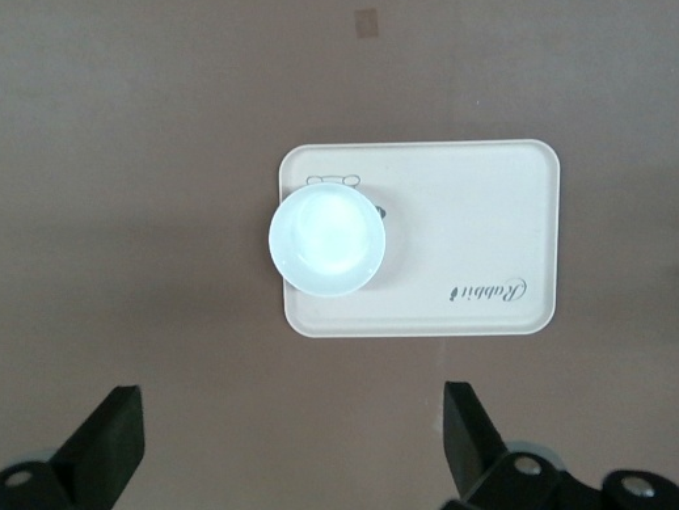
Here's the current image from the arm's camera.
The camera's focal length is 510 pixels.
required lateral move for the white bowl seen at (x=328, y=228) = Right
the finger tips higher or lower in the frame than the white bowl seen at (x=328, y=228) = Lower
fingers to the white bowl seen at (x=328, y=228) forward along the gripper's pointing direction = 15.4 inches
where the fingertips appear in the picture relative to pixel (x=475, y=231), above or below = Below
